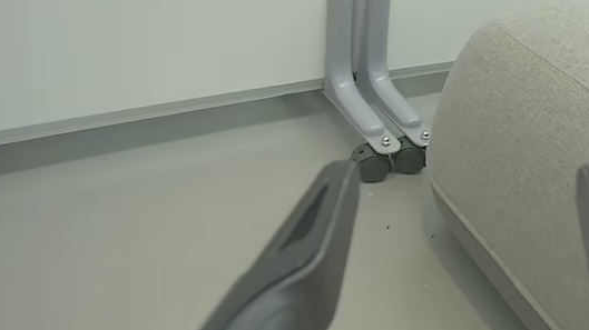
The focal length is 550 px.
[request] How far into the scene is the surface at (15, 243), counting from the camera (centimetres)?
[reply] roughly 74.9 cm
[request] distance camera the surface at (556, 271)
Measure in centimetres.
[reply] roughly 46.3 cm
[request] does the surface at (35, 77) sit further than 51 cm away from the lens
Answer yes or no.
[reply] yes
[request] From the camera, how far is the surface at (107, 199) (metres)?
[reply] roughly 0.809 m
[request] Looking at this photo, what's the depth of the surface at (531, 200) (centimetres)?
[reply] roughly 47.9 cm
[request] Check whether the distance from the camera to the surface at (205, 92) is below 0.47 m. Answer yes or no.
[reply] no
